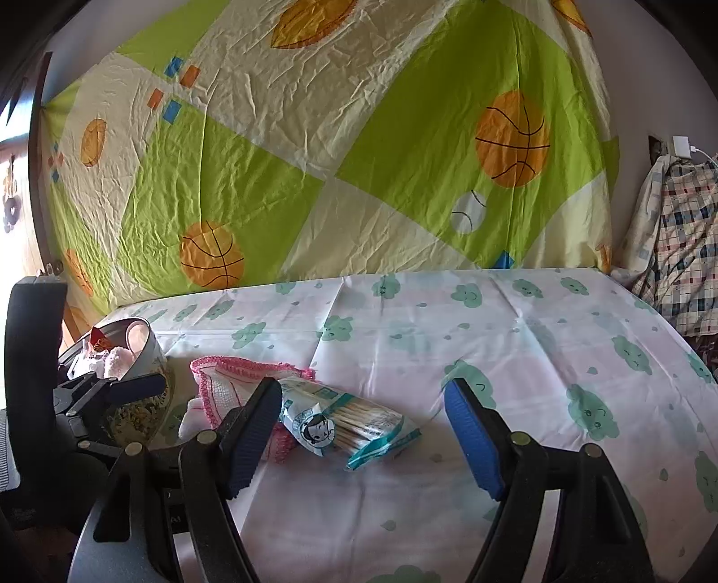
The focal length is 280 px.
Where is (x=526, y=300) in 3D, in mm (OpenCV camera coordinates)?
(221, -12, 324)

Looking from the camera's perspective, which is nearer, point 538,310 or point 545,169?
point 538,310

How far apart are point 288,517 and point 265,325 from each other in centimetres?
27.1

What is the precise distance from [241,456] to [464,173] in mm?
432

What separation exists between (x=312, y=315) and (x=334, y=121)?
11.12 inches

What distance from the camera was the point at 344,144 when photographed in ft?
1.133

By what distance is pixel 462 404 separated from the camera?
0.096m

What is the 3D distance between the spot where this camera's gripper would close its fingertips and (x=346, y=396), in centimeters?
7.9

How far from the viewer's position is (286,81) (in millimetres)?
292

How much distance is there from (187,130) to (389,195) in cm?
37.0

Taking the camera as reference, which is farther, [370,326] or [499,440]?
[370,326]

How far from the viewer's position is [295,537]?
12.1 centimetres

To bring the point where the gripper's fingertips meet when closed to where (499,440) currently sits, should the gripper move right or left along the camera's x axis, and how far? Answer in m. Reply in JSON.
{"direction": "right", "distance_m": 0.041}

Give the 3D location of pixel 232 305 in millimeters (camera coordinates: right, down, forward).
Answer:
(-228, -6, 448)

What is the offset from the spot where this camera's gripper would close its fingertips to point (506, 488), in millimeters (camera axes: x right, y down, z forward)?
(37, 11, -75)

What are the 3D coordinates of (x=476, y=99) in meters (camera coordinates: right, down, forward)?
(0.172, -0.313, 0.298)

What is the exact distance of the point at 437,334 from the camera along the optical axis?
11.49 inches

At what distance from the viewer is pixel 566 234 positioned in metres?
0.372

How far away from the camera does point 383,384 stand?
0.237 m

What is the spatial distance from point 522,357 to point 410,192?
290 mm

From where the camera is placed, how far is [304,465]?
6.73 inches

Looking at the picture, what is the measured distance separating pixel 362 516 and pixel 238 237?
1.455ft

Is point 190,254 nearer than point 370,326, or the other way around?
point 370,326

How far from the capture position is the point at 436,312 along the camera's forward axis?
0.332 metres

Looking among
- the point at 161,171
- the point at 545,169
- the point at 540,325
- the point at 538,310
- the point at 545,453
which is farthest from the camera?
the point at 161,171

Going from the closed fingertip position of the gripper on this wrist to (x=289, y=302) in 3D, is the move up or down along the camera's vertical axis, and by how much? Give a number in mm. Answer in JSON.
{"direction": "up", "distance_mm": 47}

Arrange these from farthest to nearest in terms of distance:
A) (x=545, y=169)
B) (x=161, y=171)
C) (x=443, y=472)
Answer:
(x=161, y=171) > (x=545, y=169) > (x=443, y=472)
